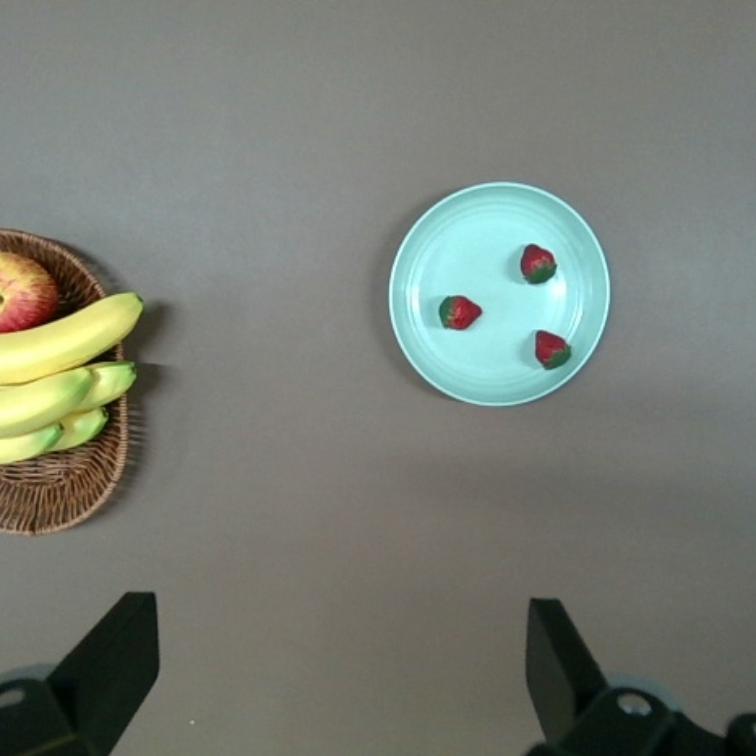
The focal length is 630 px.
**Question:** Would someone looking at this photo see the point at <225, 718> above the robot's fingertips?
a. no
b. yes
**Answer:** a. no

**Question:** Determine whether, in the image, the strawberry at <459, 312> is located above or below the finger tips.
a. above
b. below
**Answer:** a. above

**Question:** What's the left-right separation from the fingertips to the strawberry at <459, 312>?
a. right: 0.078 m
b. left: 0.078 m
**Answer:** a. right: 0.078 m

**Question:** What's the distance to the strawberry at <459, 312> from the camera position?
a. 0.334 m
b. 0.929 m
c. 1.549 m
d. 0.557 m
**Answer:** d. 0.557 m

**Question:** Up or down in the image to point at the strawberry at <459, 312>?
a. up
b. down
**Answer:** a. up

